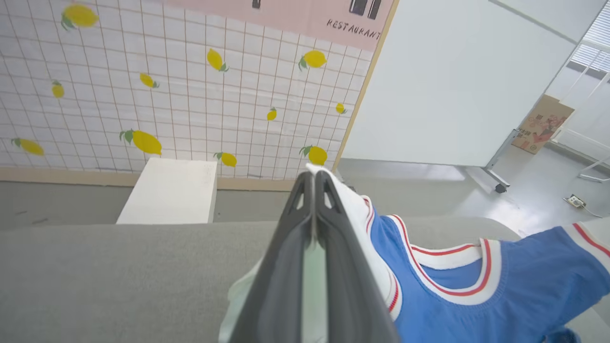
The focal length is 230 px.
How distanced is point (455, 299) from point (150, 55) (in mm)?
789

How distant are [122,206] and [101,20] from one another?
22.36 inches

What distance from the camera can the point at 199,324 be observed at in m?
0.262

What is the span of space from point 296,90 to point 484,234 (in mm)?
642

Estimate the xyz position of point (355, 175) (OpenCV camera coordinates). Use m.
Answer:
(0.278, 0.074, 1.260)

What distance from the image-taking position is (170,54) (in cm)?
61.1

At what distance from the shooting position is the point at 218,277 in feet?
1.027

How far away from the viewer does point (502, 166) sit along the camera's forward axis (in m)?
1.781

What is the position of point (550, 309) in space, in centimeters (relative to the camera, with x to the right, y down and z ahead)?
(23.7, 14.4, 20.6)

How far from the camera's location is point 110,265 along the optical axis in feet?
0.970

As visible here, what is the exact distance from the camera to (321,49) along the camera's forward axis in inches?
27.07

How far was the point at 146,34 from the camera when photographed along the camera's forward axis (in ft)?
1.874

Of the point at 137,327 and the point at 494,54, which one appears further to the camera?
the point at 494,54

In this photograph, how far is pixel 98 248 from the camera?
0.311 metres

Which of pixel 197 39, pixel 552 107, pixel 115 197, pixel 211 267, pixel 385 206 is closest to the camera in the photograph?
pixel 211 267

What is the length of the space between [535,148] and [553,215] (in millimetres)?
1255

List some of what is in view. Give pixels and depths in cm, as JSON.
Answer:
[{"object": "white block", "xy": [171, 190], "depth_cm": 69.8}, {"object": "tiled lemon-print wall", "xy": [181, 95], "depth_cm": 68.0}]
